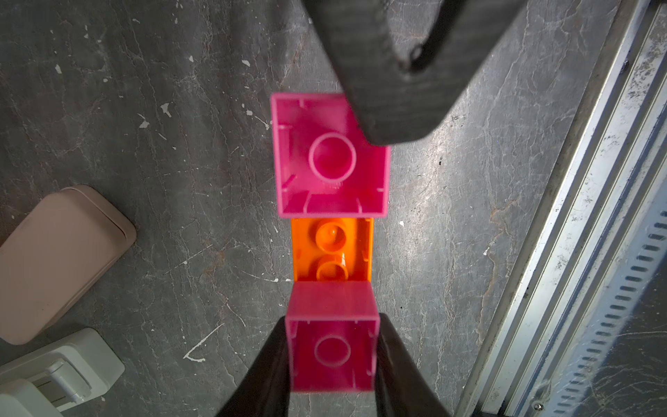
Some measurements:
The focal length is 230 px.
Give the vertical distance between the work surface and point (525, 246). It's 0 mm up.
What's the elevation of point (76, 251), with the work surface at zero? Its height is 28 mm.
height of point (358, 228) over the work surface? It's 128 mm up.
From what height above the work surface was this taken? It's 211 mm up.
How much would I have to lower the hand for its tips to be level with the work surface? I'd estimate 133 mm.
